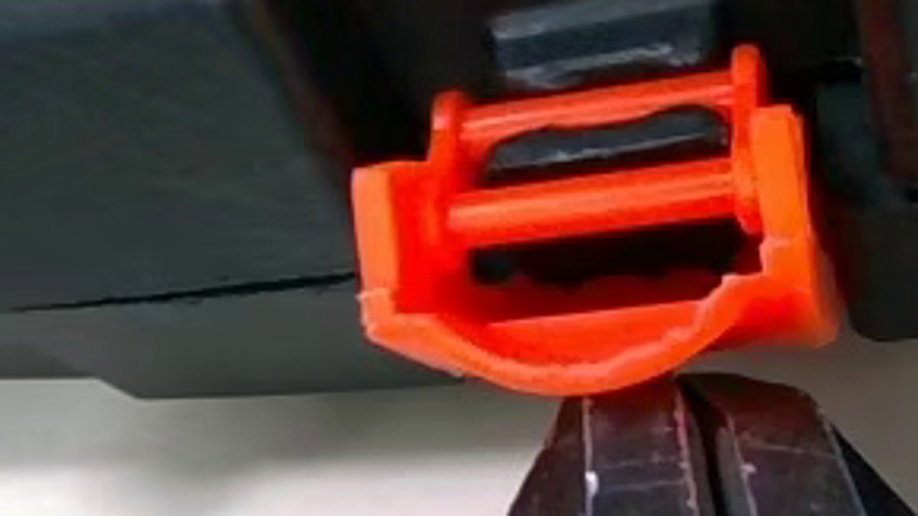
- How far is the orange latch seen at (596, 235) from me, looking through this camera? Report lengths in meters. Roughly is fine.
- Approx. 0.08 m.
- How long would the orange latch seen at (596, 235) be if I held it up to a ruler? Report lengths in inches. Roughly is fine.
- Approx. 1 in.
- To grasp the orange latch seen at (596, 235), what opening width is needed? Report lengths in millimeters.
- Approx. 18 mm.
